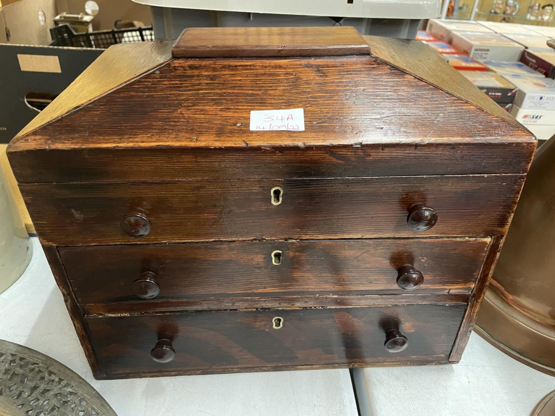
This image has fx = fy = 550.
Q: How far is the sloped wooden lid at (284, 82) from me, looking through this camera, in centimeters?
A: 44.7 cm
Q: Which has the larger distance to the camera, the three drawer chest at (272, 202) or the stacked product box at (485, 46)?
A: the stacked product box
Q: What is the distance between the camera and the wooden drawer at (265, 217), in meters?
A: 0.453 m
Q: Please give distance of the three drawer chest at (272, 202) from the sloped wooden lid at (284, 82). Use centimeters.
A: 9.8 cm
